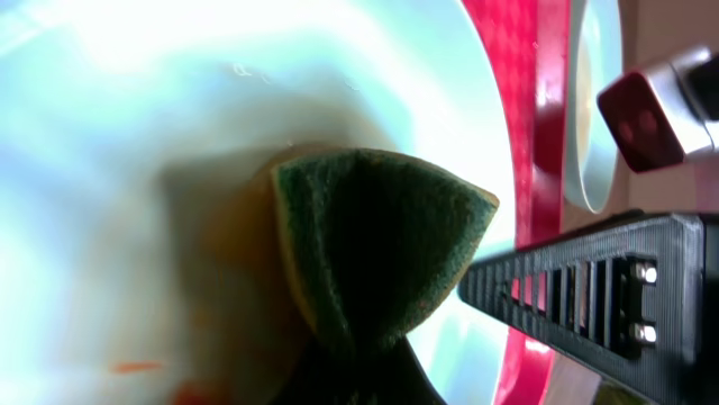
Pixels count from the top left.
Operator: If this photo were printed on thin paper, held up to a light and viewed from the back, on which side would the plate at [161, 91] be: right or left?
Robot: right
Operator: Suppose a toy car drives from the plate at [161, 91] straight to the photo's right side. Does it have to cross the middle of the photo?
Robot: yes
